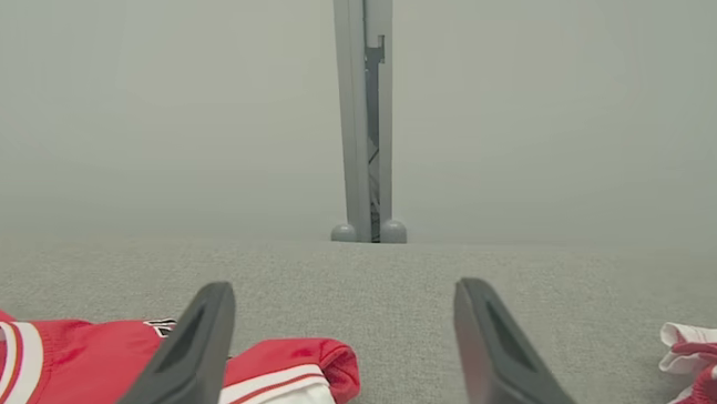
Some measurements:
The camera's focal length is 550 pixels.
- How far does the camera sit from the spot at (573, 159)?
- Approximately 0.748 metres
- How much distance separates the camera from the spot at (22, 113)?
- Approximately 0.790 metres
- Measure the spot at (348, 61) to the spot at (213, 87), straight line.
- Approximately 0.187 metres
- For this image, determine the depth of the spot at (213, 87).
- Approximately 0.749 metres
- Quick sanity check: the spot at (495, 219) more than 0.6 metres out from the camera?
- Yes
- need distance the spot at (22, 113) to the spot at (573, 159)
- Approximately 0.782 metres
